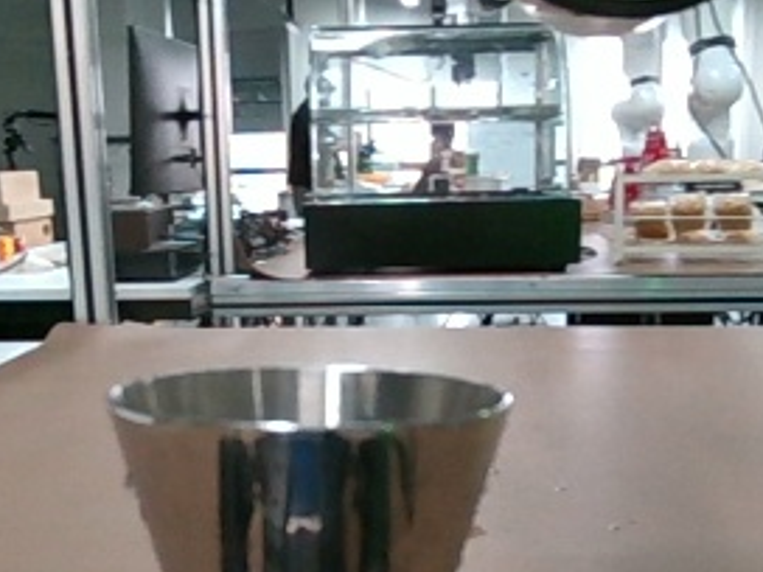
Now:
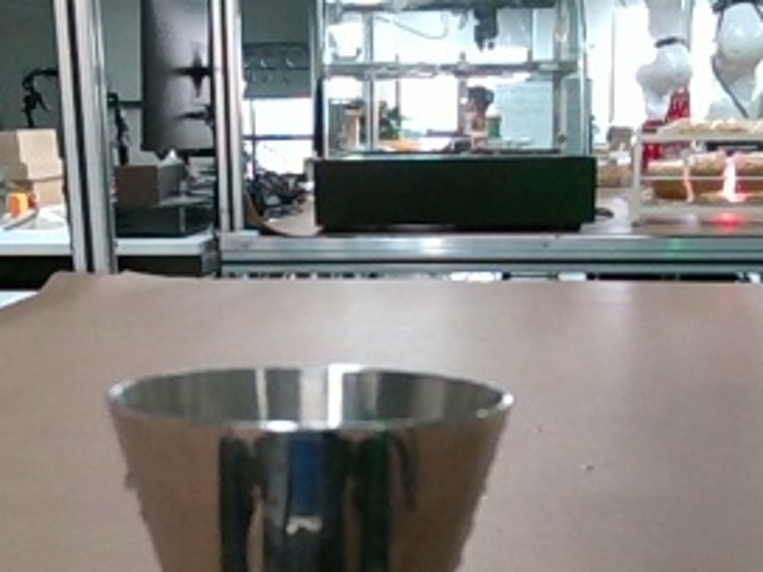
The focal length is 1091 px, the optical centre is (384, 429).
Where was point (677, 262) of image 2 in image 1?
[657, 301]
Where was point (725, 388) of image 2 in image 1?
[733, 440]
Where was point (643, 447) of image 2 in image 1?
[664, 505]
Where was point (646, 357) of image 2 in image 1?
[652, 408]
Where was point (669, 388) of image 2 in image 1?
[679, 441]
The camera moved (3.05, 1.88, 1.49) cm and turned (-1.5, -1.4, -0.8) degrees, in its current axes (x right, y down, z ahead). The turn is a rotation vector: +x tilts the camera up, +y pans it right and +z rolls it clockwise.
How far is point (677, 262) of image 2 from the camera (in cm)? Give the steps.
Match in image 1: (657, 301)
Lens distortion: small
Corrected for the turn = (657, 301) rotated by (1.5, 1.4, 0.8) degrees = (688, 275)
Parallax in y = 275 - 262 = 13 px
Pixels from centre = 275 - 429 = -154 px
Depth = (focal length · move down - pixels from centre · move ahead) / parallax = (1091 · 1.88 - (-154) · 1.49) / 13 = (2051.08 - (-229.46)) / 13 = 2280.54 / 13 = 175.4 cm
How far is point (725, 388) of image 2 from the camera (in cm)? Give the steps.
Match in image 1: (733, 440)
Lens distortion: small
Corrected for the turn = (733, 440) rotated by (1.5, 1.4, 0.8) degrees = (763, 417)
Parallax in x = 763 - 725 = 38 px
Pixels from centre = 763 - 384 = 379 px
Depth = (focal length · move right - pixels from centre · move ahead) / parallax = (1091 · 3.05 - 379 · 1.49) / 38 = (3327.55 - 564.71) / 38 = 2762.84 / 38 = 72.7 cm
